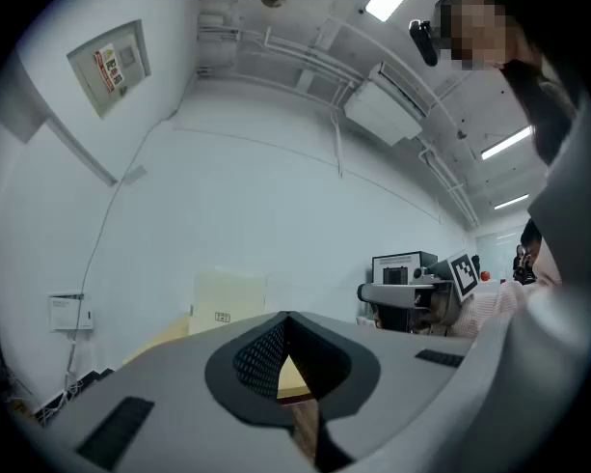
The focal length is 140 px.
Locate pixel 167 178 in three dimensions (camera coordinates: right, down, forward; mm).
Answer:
(-895, -417, 781)

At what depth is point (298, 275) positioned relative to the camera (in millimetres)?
982

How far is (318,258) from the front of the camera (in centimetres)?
106.7

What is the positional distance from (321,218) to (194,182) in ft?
3.23

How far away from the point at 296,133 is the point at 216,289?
1.52m

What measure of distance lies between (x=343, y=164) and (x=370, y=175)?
0.41 meters

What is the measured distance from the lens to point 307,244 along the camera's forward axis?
105.9cm

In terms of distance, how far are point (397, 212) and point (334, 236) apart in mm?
1112

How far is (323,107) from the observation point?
1.50 metres

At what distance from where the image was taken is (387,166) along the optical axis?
179.5cm

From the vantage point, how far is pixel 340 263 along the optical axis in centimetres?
112.8

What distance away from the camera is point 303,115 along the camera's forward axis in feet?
4.63

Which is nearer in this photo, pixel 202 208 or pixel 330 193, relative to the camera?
pixel 202 208

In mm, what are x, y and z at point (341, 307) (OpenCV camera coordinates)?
(364, 553, 1042)

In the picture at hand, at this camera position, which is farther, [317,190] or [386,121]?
[386,121]

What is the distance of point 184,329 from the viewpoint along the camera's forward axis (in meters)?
0.47

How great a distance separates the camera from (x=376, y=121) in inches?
54.95

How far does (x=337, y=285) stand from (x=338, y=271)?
106mm

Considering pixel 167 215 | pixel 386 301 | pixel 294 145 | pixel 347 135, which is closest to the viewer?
pixel 386 301

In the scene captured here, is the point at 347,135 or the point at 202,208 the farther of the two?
the point at 347,135

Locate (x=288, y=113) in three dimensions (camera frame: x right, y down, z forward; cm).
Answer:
(-6.8, -136.4, 133.7)

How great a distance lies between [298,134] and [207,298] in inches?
61.26

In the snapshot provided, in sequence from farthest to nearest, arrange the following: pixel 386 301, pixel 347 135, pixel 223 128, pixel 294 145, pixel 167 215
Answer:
pixel 347 135 > pixel 294 145 > pixel 223 128 > pixel 167 215 > pixel 386 301
